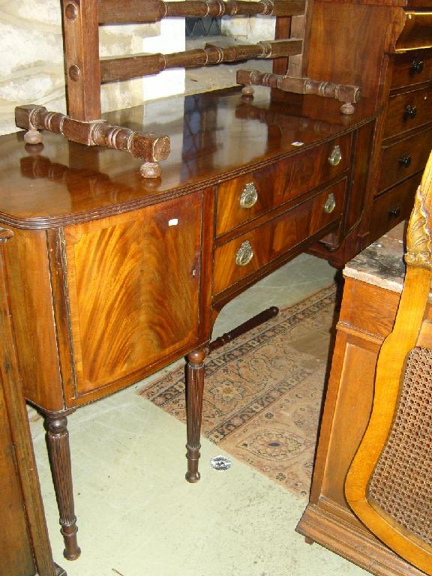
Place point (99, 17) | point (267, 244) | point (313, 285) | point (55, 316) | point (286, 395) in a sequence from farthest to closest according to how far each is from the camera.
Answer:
point (313, 285) > point (286, 395) > point (267, 244) > point (99, 17) > point (55, 316)

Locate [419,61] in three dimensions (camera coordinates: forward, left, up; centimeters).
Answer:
(308, -103, 115)

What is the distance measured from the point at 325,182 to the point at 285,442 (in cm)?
101

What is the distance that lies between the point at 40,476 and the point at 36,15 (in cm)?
159

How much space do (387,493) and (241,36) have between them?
8.32ft

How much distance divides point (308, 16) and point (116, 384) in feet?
6.86

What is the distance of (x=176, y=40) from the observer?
2.62 metres

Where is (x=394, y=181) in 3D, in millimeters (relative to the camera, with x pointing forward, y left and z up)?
(3297, -967, 580)

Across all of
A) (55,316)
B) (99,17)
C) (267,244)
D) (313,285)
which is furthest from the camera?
(313,285)

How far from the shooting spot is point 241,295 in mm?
3359

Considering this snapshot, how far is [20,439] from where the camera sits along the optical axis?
1.55 m

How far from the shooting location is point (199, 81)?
291 centimetres

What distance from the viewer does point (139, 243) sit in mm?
1509

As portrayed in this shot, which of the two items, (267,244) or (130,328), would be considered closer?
(130,328)

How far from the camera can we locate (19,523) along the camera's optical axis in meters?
1.64

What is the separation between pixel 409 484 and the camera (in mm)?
1535

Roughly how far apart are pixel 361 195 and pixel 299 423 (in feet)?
3.51

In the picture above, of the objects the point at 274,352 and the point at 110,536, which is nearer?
the point at 110,536

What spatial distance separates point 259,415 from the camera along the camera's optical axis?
2.50 meters

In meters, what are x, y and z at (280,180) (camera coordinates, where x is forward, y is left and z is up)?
(1.99, -0.21, 0.35)

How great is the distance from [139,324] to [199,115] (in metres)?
1.02

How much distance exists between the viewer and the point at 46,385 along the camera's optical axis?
1.51 m
